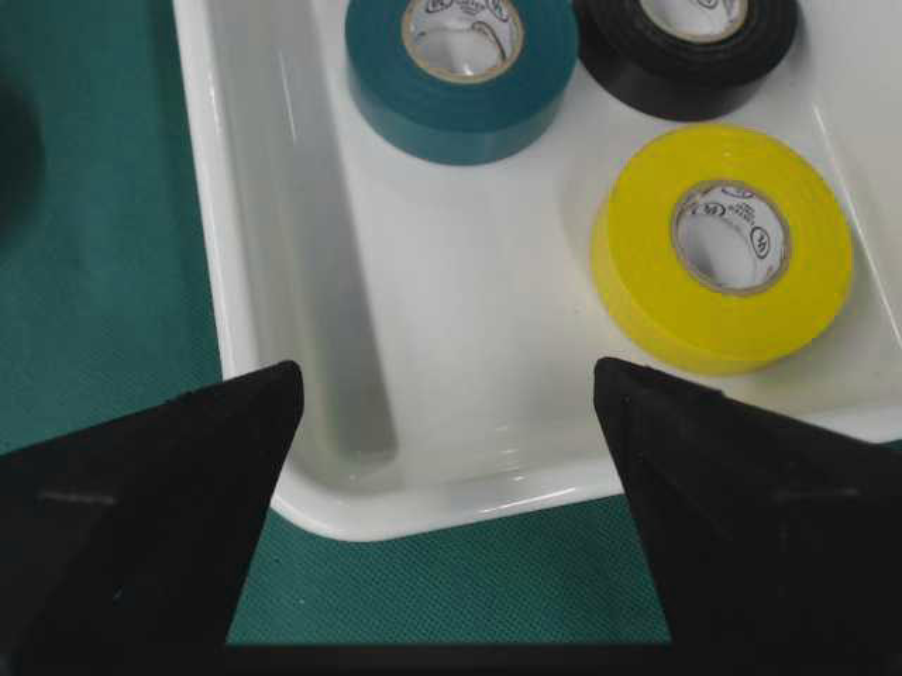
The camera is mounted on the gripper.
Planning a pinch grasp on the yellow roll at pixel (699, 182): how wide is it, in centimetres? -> 7.2
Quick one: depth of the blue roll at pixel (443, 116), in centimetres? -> 27.4
